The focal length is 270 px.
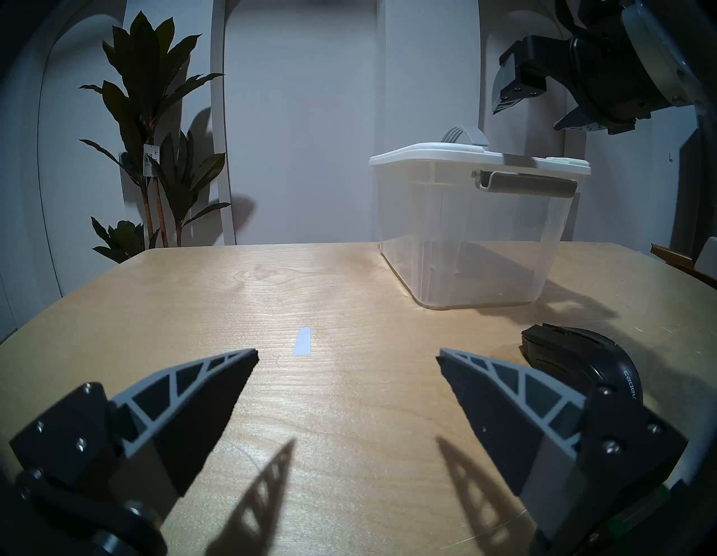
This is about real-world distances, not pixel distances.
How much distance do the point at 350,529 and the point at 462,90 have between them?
1628 millimetres

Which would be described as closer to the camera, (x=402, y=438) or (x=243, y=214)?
(x=402, y=438)

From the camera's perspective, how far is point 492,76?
4.586 ft

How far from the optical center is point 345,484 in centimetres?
12.7

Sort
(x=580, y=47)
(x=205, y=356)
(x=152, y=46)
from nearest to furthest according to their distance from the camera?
(x=580, y=47) < (x=205, y=356) < (x=152, y=46)

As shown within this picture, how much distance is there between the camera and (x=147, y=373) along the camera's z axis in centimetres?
19.6

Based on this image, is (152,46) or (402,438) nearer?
(402,438)

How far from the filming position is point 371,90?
133.0 cm

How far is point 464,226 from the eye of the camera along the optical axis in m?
0.265

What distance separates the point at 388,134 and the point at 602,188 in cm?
148.2

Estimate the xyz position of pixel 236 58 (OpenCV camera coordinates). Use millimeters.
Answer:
(-597, -1105, 1206)

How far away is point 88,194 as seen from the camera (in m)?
1.288

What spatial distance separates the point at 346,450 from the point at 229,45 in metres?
1.755

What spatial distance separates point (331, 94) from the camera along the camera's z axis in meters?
1.322

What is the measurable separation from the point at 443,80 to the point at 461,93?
110mm

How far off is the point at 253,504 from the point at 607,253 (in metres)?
0.800

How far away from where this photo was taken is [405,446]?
0.484ft

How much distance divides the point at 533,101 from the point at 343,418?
81.92 inches

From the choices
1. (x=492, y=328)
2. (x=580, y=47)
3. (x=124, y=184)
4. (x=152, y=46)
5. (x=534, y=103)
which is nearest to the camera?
(x=580, y=47)

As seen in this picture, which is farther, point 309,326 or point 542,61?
point 309,326

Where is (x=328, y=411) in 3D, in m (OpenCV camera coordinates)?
(-0.016, 0.088, 0.173)

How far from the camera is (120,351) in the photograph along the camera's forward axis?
0.220 meters

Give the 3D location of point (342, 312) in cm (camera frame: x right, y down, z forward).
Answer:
(-1.2, 3.9, 30.0)
